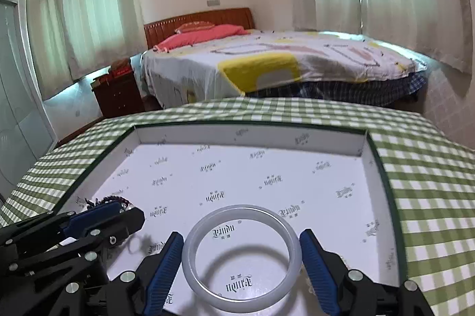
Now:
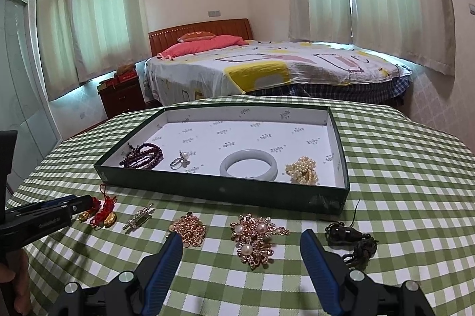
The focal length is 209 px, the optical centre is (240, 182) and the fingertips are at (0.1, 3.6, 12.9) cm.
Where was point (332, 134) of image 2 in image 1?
[373, 180]
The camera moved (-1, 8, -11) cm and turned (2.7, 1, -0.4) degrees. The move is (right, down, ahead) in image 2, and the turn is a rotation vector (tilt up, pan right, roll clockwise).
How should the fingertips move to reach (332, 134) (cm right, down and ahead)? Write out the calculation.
Match in image 1: (373, 180)
Lens distortion: too large to triangulate
Depth ~ 27.7 cm
Right of the camera ~ 13.4 cm
Down from the camera ~ -7.1 cm
Offset = (right, down, depth) - fingertips = (13.4, -7.1, 27.7) - (0.1, 3.6, 12.9) = (13.3, -10.7, 14.8) cm
Between the fingers? no
